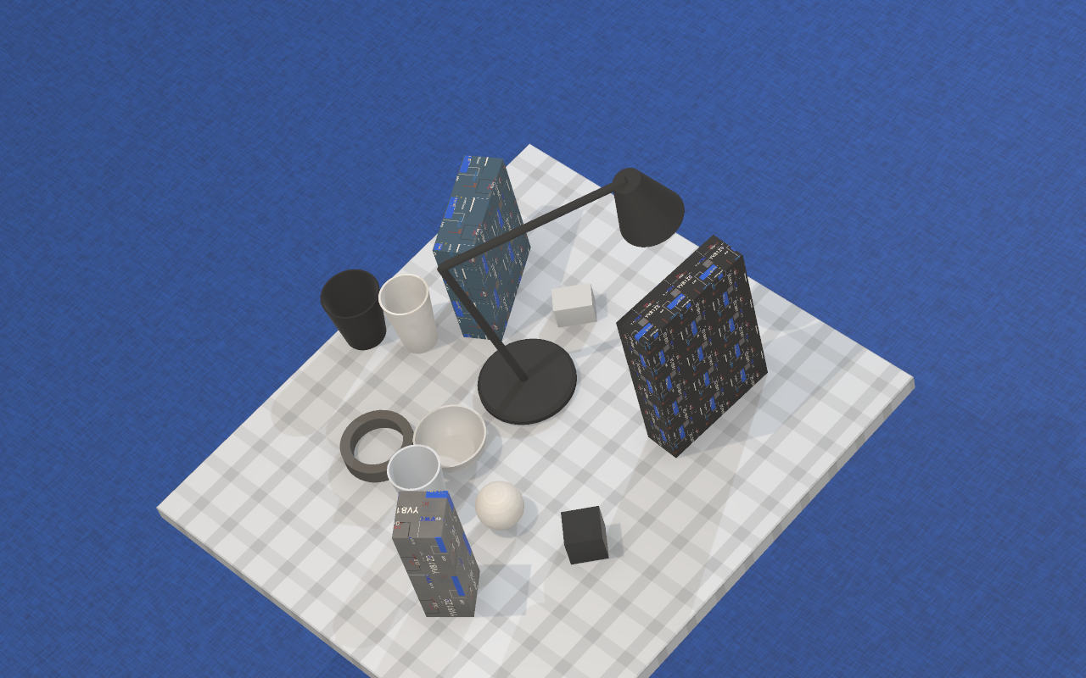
the block near (573, 305) camera range: 4.01 m.
the box near (693, 346) camera range: 3.75 m.
pixel (433, 334) camera range: 4.04 m.
the bowl near (452, 436) camera range: 3.96 m.
pixel (484, 390) camera range: 3.98 m.
